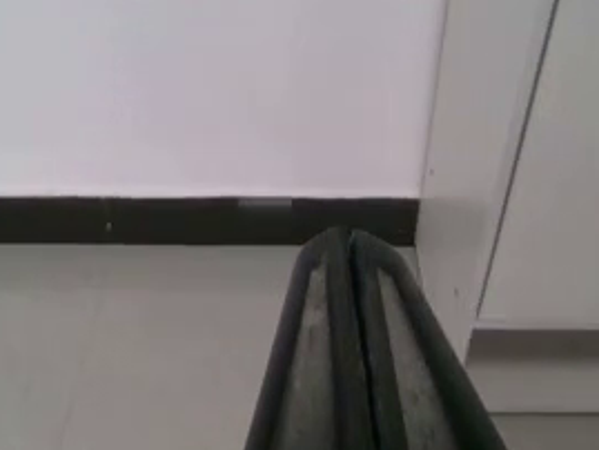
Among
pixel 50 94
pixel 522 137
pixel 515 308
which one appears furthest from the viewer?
pixel 50 94

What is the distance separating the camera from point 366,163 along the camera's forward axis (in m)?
0.890

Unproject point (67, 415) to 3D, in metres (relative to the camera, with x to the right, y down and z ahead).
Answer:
(-0.245, 0.201, 0.744)

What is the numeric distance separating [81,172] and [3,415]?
302mm

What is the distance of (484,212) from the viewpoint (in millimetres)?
604

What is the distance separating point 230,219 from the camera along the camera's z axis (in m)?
0.924

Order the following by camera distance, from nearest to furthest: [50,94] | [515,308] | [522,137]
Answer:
1. [522,137]
2. [515,308]
3. [50,94]

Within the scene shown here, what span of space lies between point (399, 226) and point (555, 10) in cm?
47.6

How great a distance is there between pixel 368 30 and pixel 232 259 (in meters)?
0.328

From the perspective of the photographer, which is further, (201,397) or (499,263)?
(201,397)

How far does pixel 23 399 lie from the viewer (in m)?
0.757

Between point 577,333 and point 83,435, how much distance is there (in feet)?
1.794

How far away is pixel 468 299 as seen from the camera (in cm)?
65.6

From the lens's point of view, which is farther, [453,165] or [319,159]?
[319,159]

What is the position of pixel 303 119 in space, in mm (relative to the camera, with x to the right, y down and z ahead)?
(3, -120, 851)

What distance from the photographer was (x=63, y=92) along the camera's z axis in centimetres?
82.3

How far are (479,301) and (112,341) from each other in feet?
1.377

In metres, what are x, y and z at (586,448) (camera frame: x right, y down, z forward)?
(0.298, 0.233, 0.741)

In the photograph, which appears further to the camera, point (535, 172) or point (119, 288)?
point (119, 288)

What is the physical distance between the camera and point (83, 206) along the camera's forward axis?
904 mm

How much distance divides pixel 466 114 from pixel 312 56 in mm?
208

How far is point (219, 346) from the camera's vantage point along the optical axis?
82.3 centimetres

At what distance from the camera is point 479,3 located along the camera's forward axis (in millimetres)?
629
